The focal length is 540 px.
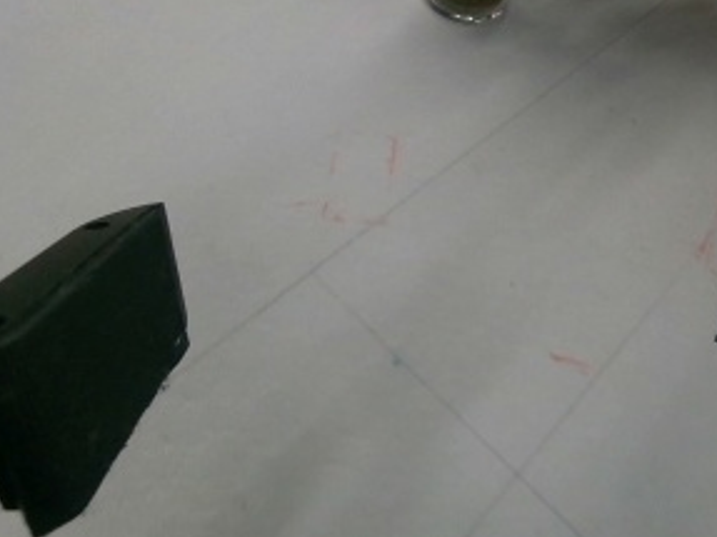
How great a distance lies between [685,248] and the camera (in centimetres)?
19.8

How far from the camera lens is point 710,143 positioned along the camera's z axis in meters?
0.224

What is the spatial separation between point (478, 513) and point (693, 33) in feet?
0.852

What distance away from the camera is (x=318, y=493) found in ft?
0.503

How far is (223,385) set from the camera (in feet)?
0.550

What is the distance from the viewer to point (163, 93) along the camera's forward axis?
8.80 inches

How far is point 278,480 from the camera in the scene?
0.155 metres

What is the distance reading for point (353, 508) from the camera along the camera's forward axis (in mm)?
152

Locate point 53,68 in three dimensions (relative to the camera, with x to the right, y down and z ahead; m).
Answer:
(-0.118, -0.078, 0.227)

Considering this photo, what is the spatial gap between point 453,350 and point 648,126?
14.2 cm

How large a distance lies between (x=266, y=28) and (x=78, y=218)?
0.115 meters

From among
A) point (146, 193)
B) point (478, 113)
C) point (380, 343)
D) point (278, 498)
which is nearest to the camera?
point (278, 498)

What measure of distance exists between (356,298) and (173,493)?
77 millimetres

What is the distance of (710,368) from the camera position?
0.573ft

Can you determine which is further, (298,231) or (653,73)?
(653,73)

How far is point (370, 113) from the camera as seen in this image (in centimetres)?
22.3

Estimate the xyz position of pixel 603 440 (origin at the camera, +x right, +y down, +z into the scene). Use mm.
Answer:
(77, 54, 162)

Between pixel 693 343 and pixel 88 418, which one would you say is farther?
pixel 693 343

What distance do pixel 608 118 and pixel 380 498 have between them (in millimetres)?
183

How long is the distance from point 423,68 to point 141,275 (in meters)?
0.190

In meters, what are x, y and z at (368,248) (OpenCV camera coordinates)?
(0.004, -0.007, 0.192)

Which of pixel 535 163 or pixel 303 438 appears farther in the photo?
pixel 535 163

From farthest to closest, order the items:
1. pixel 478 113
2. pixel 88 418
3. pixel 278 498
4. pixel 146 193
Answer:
1. pixel 478 113
2. pixel 146 193
3. pixel 278 498
4. pixel 88 418
